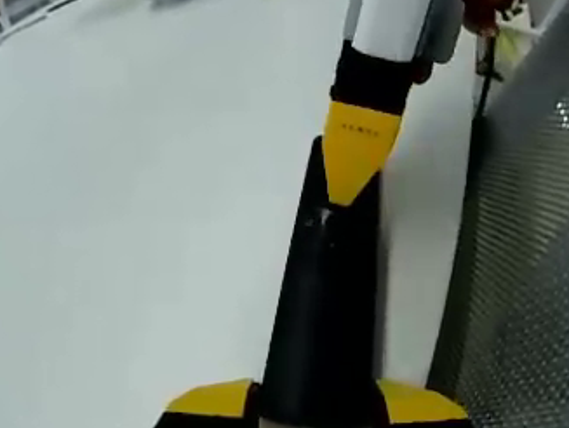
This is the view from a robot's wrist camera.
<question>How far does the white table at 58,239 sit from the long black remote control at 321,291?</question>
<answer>6.2 in</answer>
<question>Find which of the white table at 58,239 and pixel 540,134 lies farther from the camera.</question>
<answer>the white table at 58,239</answer>
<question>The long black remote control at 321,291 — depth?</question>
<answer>5.4 in</answer>
